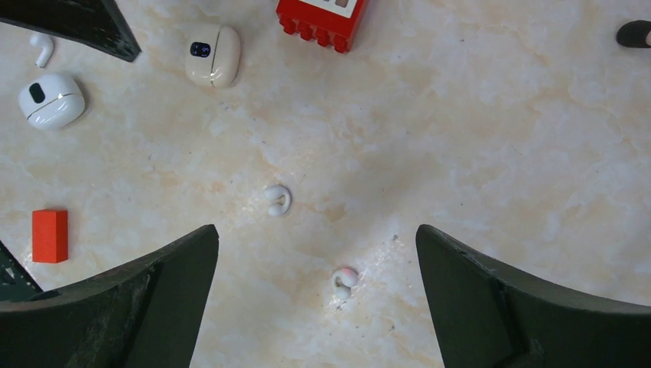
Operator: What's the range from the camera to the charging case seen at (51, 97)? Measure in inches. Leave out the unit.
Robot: 11.6
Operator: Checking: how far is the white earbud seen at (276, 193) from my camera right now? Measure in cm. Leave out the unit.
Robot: 30.1
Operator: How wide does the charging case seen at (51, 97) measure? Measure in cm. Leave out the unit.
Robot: 5.2
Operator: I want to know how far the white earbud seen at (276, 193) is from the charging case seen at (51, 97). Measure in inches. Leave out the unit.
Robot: 8.7
